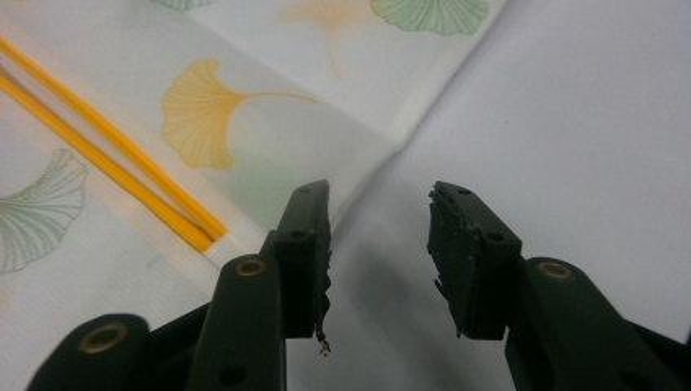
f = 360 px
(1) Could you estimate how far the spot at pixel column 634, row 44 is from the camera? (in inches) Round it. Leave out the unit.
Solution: 7
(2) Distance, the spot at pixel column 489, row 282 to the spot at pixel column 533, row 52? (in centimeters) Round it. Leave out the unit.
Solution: 14
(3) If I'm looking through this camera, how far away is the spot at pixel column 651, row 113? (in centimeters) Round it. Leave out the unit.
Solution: 16
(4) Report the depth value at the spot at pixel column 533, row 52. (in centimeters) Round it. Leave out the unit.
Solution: 17
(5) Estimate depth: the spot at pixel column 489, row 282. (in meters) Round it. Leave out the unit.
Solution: 0.07
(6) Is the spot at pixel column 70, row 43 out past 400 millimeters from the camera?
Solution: no
